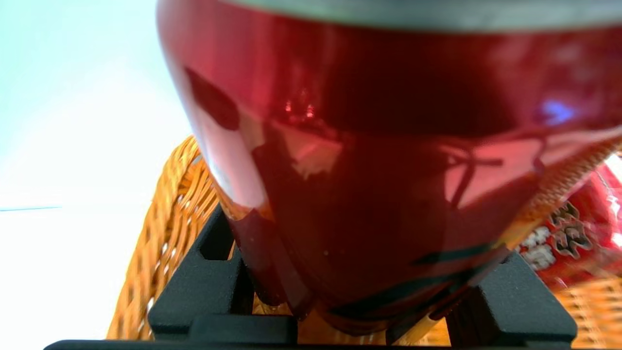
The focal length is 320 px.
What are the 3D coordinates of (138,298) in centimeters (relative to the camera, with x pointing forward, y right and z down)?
(13.6, -7.6, 5.2)

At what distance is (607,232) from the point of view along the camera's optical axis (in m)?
0.116

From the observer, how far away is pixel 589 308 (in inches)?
7.37

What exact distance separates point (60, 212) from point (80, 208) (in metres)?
0.020

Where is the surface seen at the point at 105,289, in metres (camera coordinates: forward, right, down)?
(0.243, -0.162, 0.086)

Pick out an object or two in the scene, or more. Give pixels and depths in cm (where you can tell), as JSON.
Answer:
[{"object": "can", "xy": [389, 170]}, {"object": "red carton", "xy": [573, 238], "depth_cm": 12.4}]

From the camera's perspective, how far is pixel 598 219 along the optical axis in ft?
0.388

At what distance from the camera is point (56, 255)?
26.7 centimetres

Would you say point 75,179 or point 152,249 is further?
point 75,179

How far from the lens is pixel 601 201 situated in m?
0.119

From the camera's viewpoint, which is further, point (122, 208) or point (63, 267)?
point (122, 208)

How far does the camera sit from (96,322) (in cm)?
22.8

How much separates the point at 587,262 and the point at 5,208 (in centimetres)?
42.9

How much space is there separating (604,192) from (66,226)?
0.376 metres

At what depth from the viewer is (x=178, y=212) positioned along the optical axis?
0.167m

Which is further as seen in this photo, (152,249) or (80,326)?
(80,326)

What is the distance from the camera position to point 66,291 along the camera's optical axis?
0.803 feet

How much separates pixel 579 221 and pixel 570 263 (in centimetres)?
1.7
